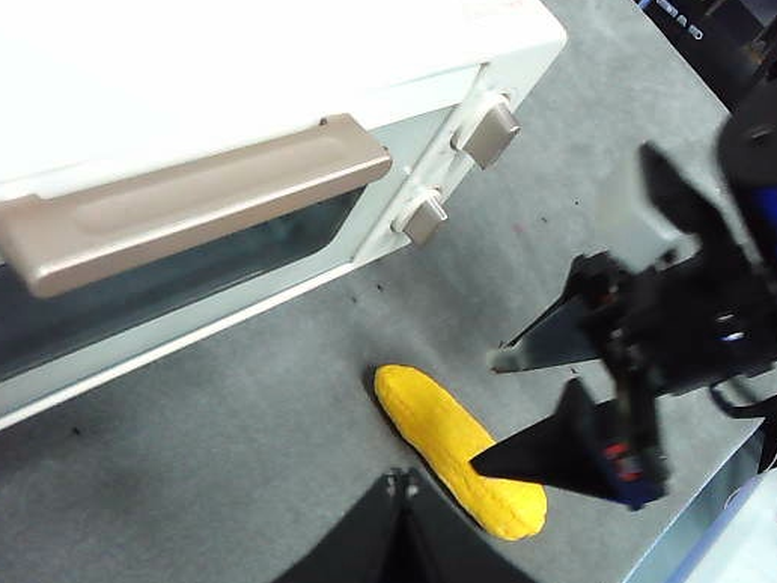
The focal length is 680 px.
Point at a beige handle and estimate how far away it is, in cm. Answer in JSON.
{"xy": [80, 238], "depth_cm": 18.6}
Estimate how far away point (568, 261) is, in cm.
58.8
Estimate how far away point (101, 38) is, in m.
0.21
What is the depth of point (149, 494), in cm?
35.1
